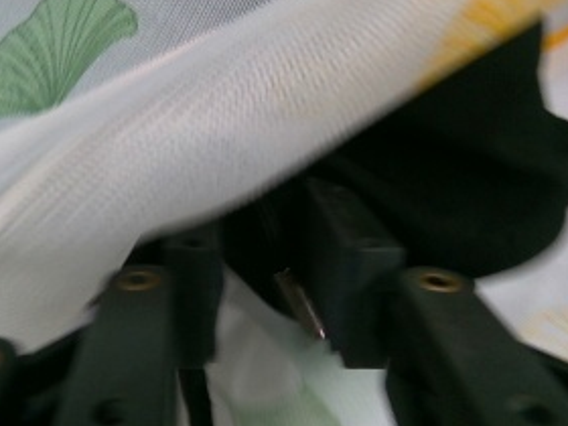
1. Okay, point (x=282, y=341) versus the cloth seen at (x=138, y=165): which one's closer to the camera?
the cloth seen at (x=138, y=165)
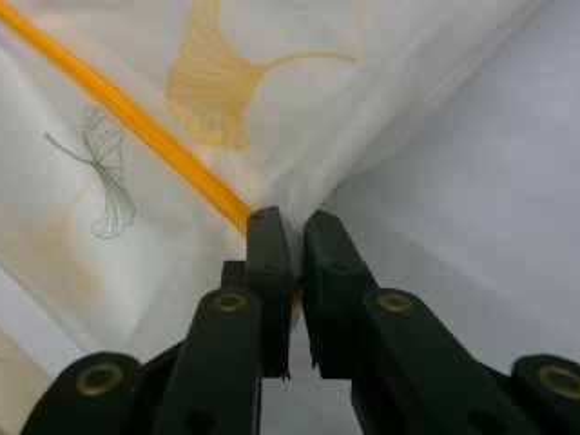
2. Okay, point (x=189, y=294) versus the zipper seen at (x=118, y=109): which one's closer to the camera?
point (x=189, y=294)
